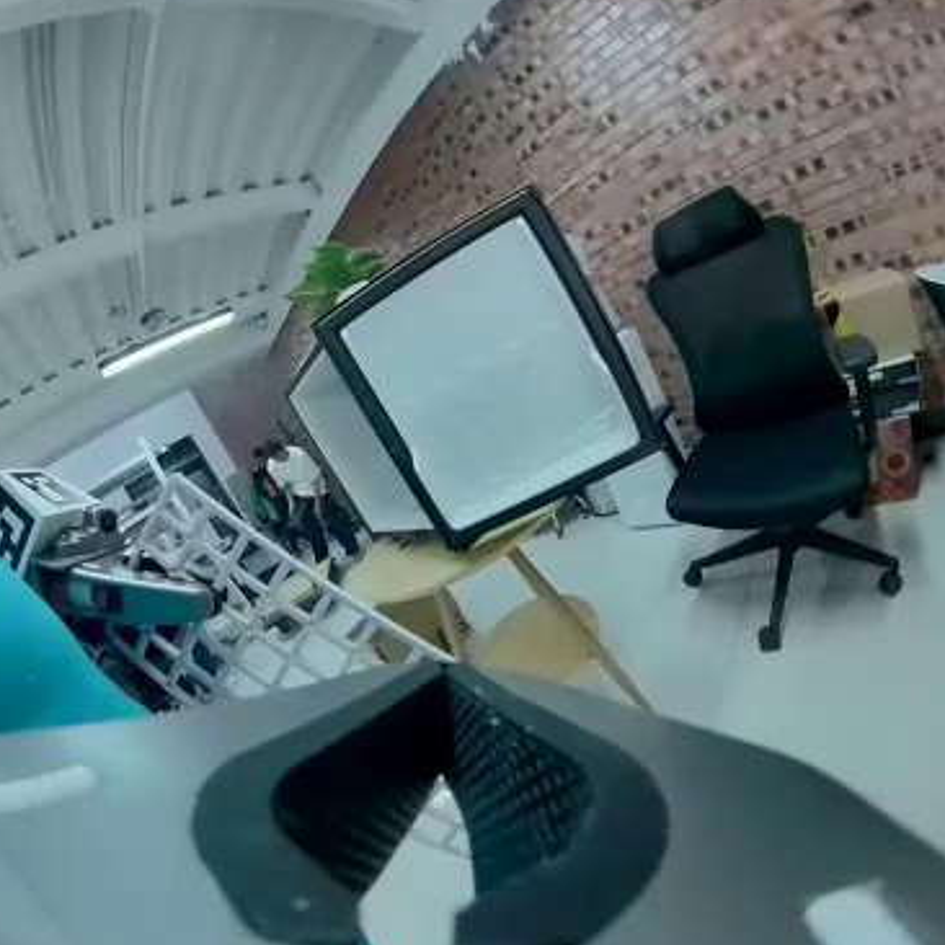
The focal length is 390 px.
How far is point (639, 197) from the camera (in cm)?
126.8
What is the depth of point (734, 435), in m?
0.972
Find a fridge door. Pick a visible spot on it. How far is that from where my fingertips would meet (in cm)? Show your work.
Where the fingertips would meet: pixel (424, 653), depth: about 10.7 cm
Fridge door: pixel (497, 373), depth: about 56.4 cm
Forward = object depth - fingertip depth = 56.4 - 10.7 = 45.7 cm
Right of the fingertips: about 7.8 cm
Down from the fingertips: about -19.5 cm
Distance = sqrt(forward^2 + right^2 + down^2) = sqrt(45.7^2 + 7.8^2 + (-19.5)^2) = 50.3 cm
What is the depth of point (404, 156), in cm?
184.7
